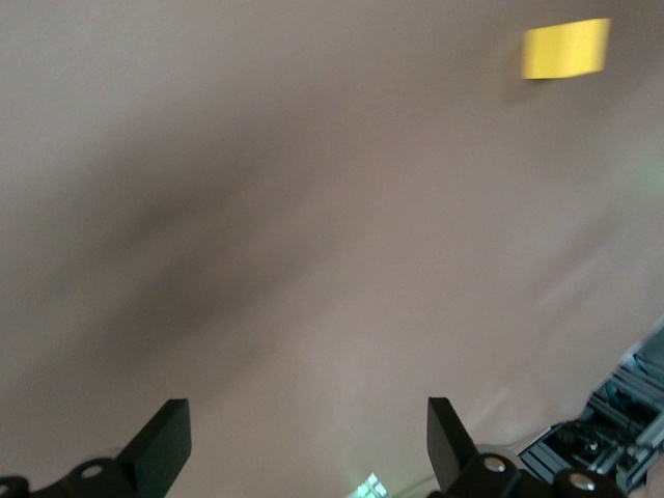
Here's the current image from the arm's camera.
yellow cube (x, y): 566,49
